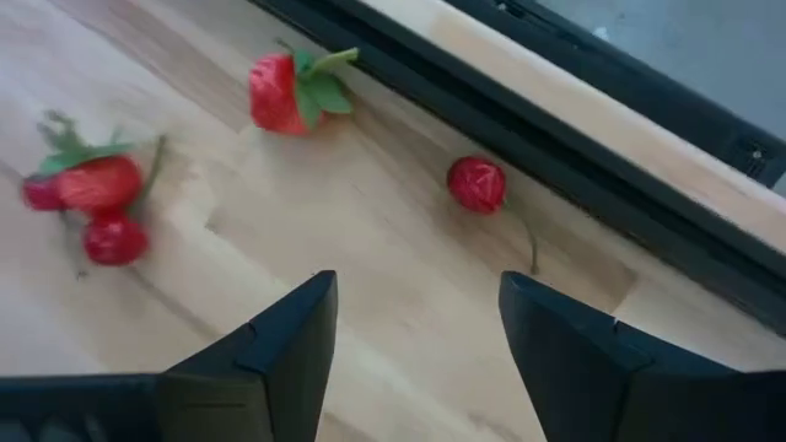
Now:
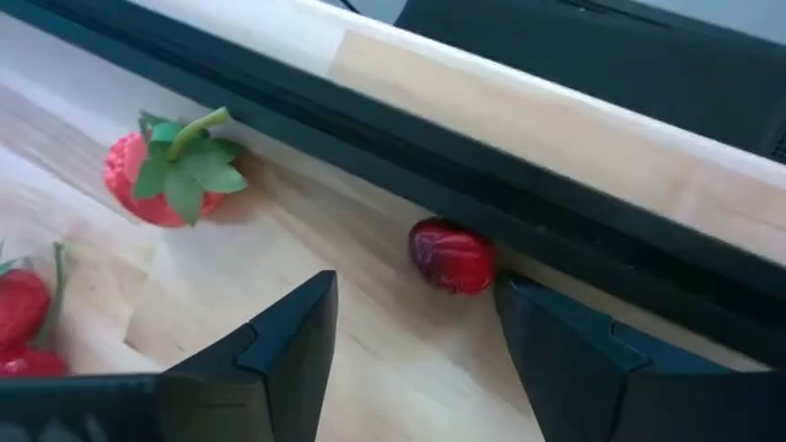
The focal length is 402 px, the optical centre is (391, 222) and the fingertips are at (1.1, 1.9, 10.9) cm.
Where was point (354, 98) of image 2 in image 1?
[448, 58]
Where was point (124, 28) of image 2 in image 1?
out of view
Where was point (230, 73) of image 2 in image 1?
[357, 26]
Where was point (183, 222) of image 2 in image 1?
[303, 130]
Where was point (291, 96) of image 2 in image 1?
[403, 50]
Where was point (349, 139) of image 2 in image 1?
[440, 87]
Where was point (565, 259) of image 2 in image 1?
[576, 192]
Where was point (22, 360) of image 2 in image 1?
[122, 225]
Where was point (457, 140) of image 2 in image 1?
[518, 101]
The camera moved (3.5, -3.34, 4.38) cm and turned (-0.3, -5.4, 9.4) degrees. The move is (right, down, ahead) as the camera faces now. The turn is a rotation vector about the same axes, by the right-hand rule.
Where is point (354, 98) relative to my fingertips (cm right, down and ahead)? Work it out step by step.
Same point in image 1: (448, 58)
Lens distortion: small
With the camera's turn undone = (448, 58) rotated by (0.3, 5.4, -9.4) degrees = (459, 43)
Disparity in x = 459 - 354 = 105 px
Pixels from centre = 459 - 391 = 68 px
Depth = (focal length * move right - pixels from centre * move ahead) / disparity = (402 * 3.5 - 68 * 4.38) / 105 = (1407 - 297.84) / 105 = 1109.16 / 105 = 10.6 cm
Right of the camera = (x - centre x) * depth / focal length = (354 - 391) * 10.6 / 402 = -1.0 cm
Down from the camera = (y - centre y) * depth / focal length = (98 - 222) * 10.6 / 402 = -3.3 cm
From the fingertips = (right, down, depth) - fingertips = (-1.0, -3.3, 10.6) - (1.1, 1.9, 10.9) = (-2.1, -5.2, -0.3) cm
Between the fingers? no
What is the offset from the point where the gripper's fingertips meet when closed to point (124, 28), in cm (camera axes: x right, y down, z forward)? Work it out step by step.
Same point in image 1: out of view, so can't triangulate
Depth by eye: about 12.3 cm
Right of the camera = (x - centre x) * depth / focal length = (124 - 391) * 12.3 / 402 = -8.2 cm
Down from the camera = (y - centre y) * depth / focal length = (28 - 222) * 12.3 / 402 = -5.9 cm
From the fingertips = (right, down, depth) - fingertips = (-8.2, -5.9, 12.3) - (1.1, 1.9, 10.9) = (-9.3, -7.8, 1.4) cm
Between the fingers? no
